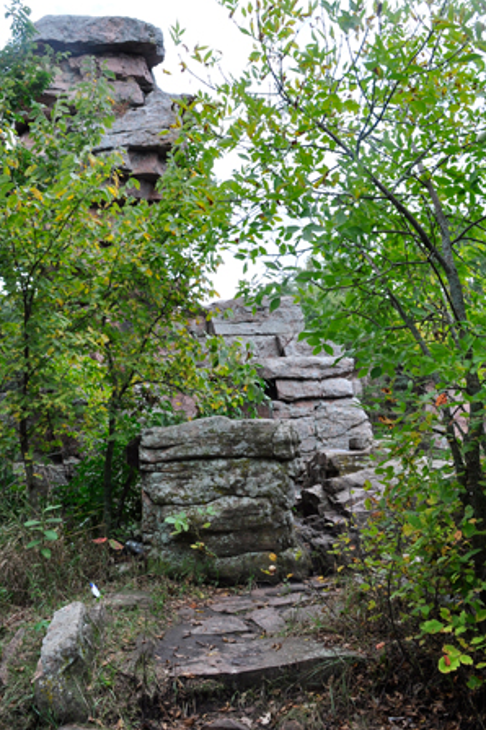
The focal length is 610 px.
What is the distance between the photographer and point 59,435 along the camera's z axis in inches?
272

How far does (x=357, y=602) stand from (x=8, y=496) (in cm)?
363

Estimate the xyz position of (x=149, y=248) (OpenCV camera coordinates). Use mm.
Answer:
(-959, -1192, 6207)

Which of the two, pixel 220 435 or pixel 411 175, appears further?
pixel 220 435

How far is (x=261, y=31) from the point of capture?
3282mm

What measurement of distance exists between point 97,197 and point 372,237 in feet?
10.4

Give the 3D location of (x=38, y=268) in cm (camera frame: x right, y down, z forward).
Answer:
(-193, -92, 569)

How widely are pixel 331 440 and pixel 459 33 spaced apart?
9.12 m

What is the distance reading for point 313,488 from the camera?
25.4 feet

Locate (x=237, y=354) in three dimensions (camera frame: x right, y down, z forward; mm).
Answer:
(-67, -122, 6862)

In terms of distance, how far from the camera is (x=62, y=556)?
5299 mm

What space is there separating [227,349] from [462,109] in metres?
3.91

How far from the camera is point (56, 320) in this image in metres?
5.64

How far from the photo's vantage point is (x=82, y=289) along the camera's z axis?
6123 mm

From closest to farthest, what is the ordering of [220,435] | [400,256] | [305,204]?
[305,204], [400,256], [220,435]

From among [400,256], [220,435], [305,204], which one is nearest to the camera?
[305,204]

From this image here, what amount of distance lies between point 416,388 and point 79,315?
12.5 feet

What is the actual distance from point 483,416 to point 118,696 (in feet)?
8.64

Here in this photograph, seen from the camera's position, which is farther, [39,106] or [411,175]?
[39,106]

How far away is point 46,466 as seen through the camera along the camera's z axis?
22.6 ft

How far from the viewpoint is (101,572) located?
18.3 feet

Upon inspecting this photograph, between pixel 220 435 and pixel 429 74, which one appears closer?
pixel 429 74

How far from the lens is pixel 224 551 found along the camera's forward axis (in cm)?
607
